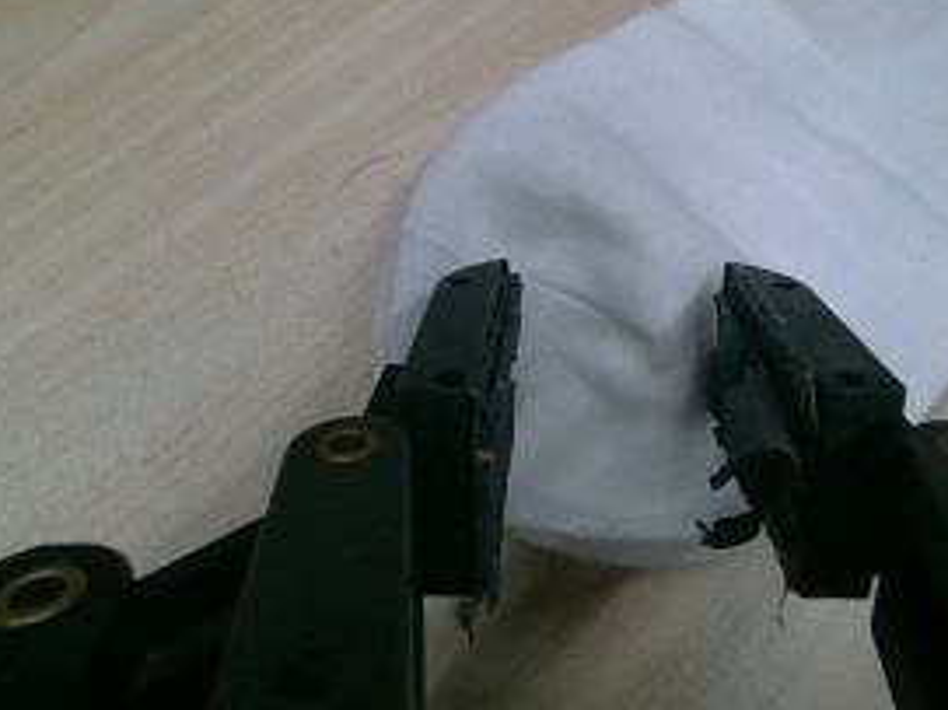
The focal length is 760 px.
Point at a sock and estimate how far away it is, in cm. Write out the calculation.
Position in the image: (844, 124)
Edge pixels: (652, 7), (945, 387)
Size in the image = √((945 − 652)² + (387 − 7)²) = 480 px
Physical size ≈ 8.2 cm
Distance from the camera = focal length × physical size / size in the image = 760 × 8.2 / 480 = 13.0 cm
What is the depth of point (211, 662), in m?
0.06
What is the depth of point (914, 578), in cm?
6.6
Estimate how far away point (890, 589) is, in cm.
7.0
